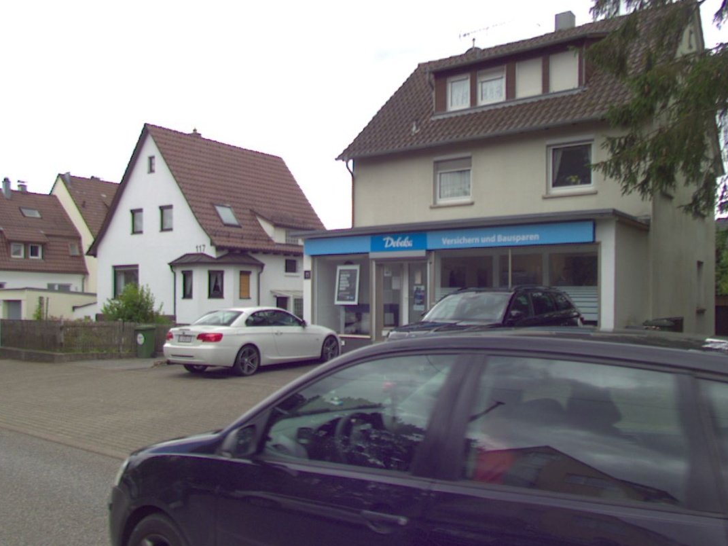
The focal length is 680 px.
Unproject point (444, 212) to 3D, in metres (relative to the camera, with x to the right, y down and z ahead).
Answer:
(2.19, -1.61, 18.84)

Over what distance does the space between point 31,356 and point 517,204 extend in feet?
44.8

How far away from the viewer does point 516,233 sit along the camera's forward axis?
14836 mm

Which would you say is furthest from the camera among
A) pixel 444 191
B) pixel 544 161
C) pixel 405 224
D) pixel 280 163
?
pixel 280 163

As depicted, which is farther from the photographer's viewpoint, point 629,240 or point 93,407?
point 629,240

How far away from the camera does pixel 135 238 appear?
31558 mm

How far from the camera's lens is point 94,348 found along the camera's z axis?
1806 cm

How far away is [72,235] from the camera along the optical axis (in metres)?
50.7

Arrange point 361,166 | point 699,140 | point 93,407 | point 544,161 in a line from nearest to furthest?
point 93,407
point 699,140
point 544,161
point 361,166

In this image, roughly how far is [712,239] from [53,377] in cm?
1964

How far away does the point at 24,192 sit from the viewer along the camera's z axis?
51.3 metres

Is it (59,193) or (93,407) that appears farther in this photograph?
(59,193)

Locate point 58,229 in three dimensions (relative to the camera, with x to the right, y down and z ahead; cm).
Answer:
(-2315, -327, 5052)

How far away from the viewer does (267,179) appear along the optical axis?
35837mm

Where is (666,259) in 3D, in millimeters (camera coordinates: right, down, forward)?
(7276, -304, 16721)

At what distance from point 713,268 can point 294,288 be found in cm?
1799

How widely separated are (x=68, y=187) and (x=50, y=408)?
155 ft

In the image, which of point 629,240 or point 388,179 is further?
point 388,179

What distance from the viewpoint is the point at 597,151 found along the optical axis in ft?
54.2

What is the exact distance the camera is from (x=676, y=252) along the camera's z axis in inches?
694

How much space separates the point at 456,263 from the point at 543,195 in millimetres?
3794

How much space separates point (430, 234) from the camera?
16045 millimetres

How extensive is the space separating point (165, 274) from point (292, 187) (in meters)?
9.83
